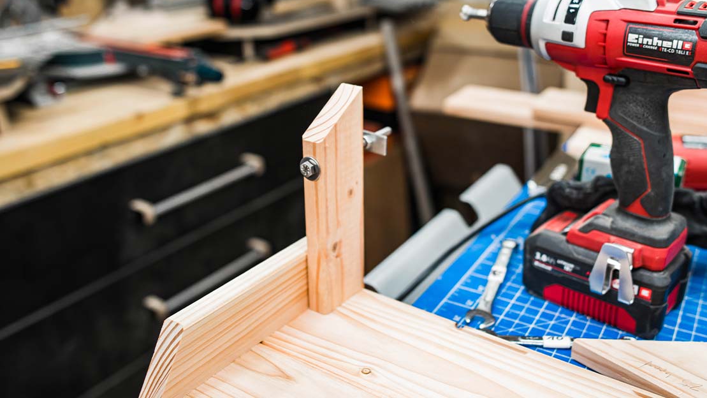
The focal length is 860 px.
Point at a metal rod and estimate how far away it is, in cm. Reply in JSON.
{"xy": [407, 125], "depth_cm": 126.3}
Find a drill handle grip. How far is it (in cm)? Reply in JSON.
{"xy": [641, 137], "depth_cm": 54.9}
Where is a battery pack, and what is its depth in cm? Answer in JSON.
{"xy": [575, 293], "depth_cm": 58.7}
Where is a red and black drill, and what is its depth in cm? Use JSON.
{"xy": [633, 109], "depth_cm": 54.8}
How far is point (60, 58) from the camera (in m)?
0.941
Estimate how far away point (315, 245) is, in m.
0.513
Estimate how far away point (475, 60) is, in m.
1.246
